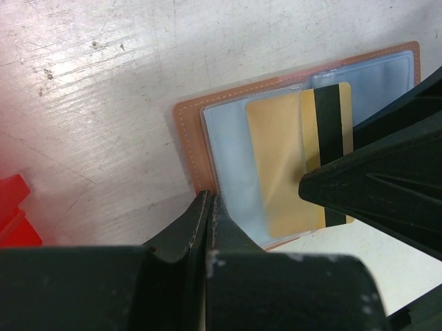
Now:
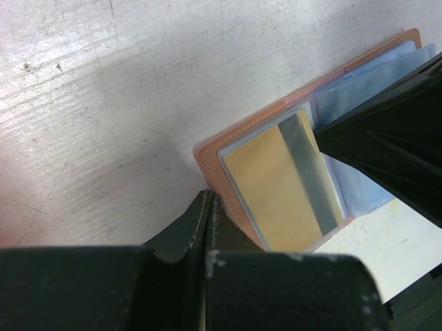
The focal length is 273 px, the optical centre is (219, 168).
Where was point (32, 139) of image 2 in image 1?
[92, 112]
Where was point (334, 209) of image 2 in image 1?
hidden
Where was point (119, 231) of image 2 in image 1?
[159, 207]
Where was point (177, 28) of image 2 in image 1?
[229, 18]
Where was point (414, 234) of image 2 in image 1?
hidden
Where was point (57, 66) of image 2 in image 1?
[121, 46]
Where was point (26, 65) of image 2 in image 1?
[94, 43]
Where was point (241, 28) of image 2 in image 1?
[286, 22]
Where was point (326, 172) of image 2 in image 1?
hidden
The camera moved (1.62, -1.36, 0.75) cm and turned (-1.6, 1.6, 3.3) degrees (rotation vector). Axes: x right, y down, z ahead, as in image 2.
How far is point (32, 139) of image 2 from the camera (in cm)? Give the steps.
Match in image 1: (92, 112)
Lens distortion: small
Without the rotation = (92, 112) rotated by (1.6, -1.6, -3.3) degrees = (79, 111)
Disparity in x = 79 - 32 = 47 px
Pixels from centre = 79 - 219 = -140 px
Depth = (focal length * move right - pixels from centre * move ahead) / disparity = (273 * 1.62 - (-140) * 0.75) / 47 = (442.26 - (-105)) / 47 = 547.26 / 47 = 11.6 cm
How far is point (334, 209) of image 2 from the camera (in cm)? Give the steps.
Match in image 1: hidden, so can't triangulate
Depth ~ 17.9 cm
